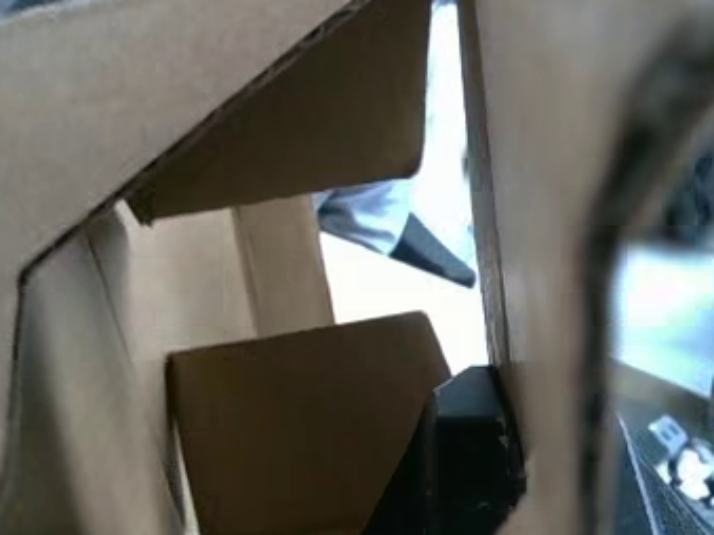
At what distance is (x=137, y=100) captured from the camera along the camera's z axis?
0.057 meters

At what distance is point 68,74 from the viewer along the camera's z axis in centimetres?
6.0

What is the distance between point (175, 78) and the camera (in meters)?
0.057

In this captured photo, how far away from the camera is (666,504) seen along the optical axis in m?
0.068

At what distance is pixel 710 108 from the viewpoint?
0.144ft

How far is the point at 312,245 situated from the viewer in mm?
243
